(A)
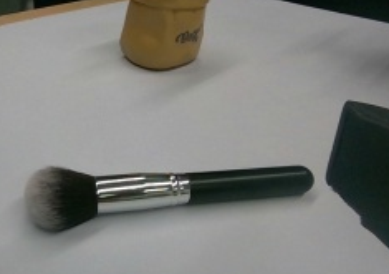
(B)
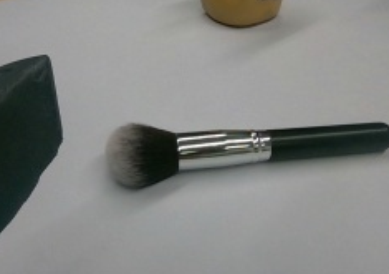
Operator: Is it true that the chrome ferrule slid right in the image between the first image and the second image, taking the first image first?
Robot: yes
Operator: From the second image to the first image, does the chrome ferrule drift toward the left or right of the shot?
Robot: left
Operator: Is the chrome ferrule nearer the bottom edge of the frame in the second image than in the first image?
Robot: no
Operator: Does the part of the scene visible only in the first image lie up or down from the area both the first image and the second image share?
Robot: up
